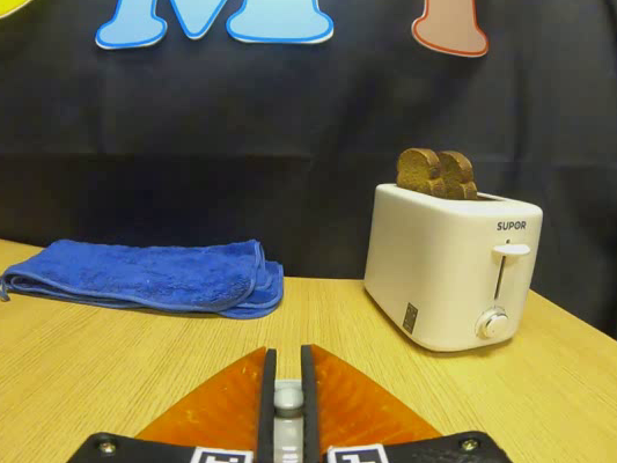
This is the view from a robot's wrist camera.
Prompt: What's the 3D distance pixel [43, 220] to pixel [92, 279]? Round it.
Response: around 22 cm

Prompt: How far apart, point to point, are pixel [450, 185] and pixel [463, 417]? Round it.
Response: around 26 cm

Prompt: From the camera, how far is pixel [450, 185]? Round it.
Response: around 37 cm

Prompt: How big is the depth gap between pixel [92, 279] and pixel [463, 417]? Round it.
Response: around 16 cm

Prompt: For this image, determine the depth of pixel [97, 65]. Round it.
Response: around 43 cm

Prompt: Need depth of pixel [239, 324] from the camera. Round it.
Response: around 39 cm

